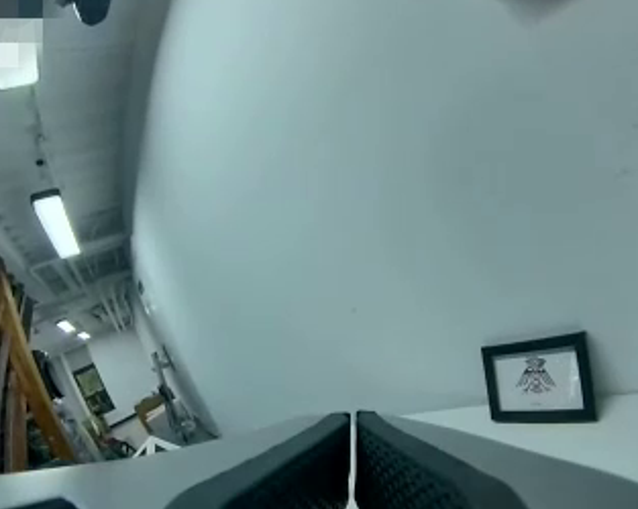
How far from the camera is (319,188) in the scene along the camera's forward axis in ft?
1.973

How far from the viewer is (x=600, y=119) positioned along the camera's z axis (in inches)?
9.21

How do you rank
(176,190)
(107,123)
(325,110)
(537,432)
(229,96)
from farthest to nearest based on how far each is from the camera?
(107,123) → (176,190) → (229,96) → (325,110) → (537,432)

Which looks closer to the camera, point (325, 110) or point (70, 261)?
point (325, 110)

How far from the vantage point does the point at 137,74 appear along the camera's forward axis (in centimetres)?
139.3

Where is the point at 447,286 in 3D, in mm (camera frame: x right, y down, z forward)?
(195, 48, 444)

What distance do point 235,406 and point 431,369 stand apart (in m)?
1.561

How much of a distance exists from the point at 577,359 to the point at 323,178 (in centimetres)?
50.7

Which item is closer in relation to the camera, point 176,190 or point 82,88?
point 176,190

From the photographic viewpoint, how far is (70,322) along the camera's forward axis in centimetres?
381.5

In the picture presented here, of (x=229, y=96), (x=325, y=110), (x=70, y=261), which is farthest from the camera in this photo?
(x=70, y=261)

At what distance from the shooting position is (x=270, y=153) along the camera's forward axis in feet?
2.272

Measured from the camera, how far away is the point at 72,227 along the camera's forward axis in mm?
2227

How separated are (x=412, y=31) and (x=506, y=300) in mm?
395

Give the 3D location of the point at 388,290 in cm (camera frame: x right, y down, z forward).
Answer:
(12.4, 6.4, 54.1)

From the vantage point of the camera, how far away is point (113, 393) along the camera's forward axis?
167.33 inches

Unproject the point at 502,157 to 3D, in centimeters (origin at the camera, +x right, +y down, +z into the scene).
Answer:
(22.1, -12.1, 33.0)

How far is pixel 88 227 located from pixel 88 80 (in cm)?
193.6

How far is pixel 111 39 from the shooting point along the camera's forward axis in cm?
127.7

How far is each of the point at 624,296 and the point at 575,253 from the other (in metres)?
0.078

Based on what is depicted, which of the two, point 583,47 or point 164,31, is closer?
point 583,47

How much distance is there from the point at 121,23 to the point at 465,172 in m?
1.799

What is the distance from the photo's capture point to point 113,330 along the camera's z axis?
428.7cm
